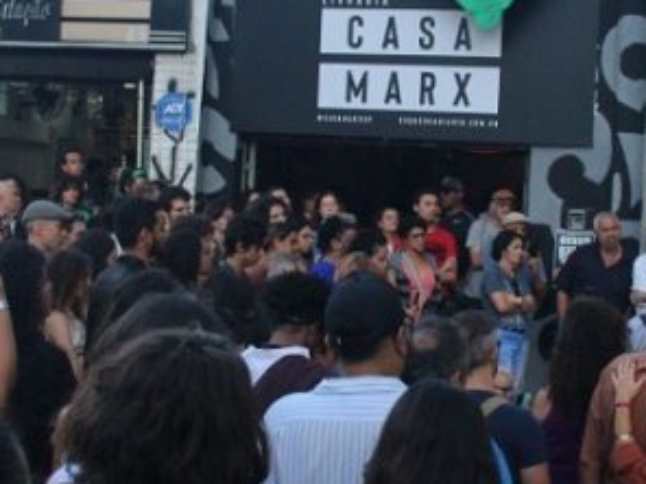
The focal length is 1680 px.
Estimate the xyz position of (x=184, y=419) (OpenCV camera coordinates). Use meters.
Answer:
(-0.28, 0.36, 3.42)

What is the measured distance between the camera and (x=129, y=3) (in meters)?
17.4

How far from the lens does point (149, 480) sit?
3.40 m

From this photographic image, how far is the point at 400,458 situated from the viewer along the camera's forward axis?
4.15 m

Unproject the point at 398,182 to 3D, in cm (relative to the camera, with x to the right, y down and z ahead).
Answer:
(89, -71, 1988)

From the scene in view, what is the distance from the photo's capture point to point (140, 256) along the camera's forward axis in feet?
29.5

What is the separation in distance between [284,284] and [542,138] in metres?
10.4

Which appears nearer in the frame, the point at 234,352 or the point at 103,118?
the point at 234,352

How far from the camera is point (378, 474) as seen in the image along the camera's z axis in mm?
4181

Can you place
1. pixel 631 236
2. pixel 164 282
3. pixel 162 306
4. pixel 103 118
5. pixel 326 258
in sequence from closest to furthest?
pixel 162 306, pixel 164 282, pixel 326 258, pixel 631 236, pixel 103 118

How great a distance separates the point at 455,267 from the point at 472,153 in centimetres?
600

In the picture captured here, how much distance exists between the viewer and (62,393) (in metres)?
6.24

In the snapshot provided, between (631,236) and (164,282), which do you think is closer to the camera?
(164,282)

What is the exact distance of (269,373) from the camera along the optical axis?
5793 mm

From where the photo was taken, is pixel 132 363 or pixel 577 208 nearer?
pixel 132 363

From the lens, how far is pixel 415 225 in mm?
13609

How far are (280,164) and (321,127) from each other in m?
1.90

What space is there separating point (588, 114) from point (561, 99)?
0.29m

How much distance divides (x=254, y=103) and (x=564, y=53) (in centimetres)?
317

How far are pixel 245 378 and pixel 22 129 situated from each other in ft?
68.2

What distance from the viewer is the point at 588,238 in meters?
15.5

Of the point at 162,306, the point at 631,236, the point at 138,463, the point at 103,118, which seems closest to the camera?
the point at 138,463

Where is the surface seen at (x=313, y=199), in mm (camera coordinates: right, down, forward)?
(-92, -407, 16149)
